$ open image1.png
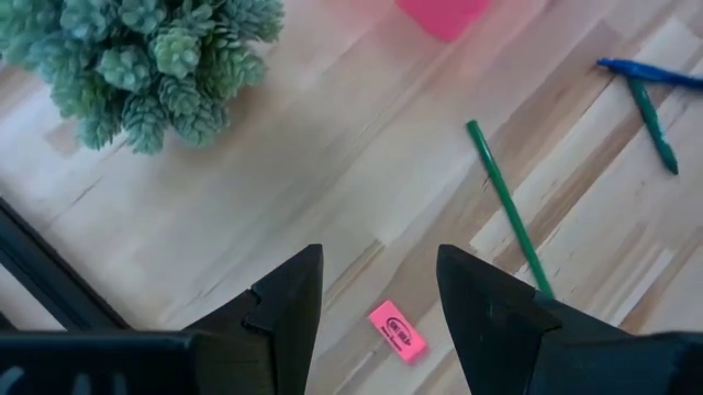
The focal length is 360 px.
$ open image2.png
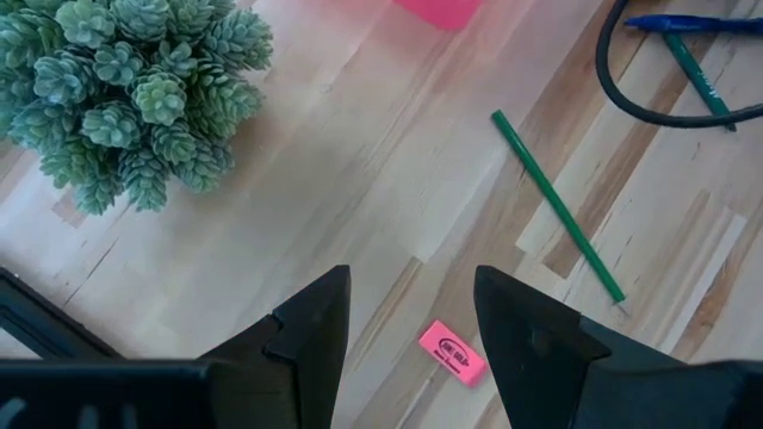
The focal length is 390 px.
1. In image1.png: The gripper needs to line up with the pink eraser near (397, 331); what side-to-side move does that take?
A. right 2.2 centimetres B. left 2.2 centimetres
A.
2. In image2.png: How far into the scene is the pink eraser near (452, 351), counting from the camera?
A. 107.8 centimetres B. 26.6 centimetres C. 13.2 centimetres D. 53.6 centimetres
B.
